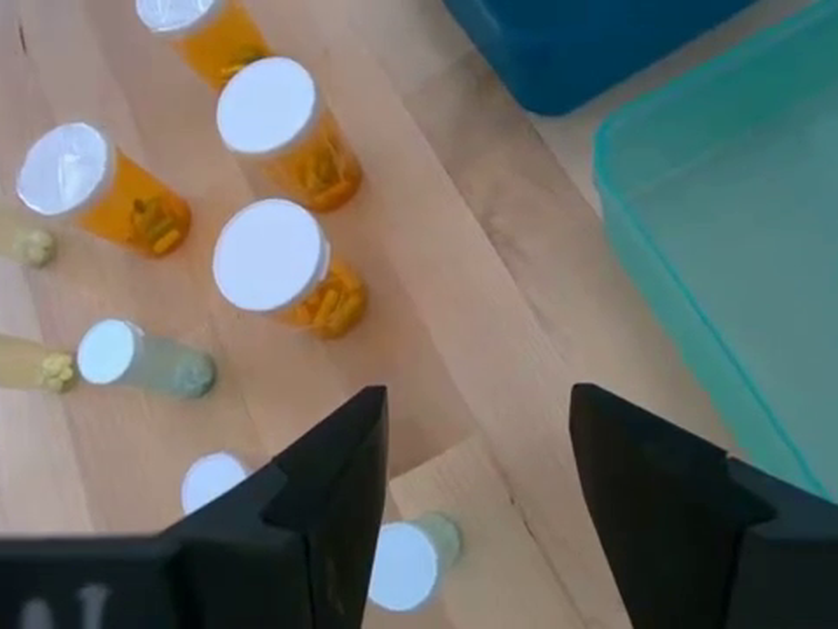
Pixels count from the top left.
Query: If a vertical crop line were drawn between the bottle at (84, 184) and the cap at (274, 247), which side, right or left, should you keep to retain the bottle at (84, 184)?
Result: left
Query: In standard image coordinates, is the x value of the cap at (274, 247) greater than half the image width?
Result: no
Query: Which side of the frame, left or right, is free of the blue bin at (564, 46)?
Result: left
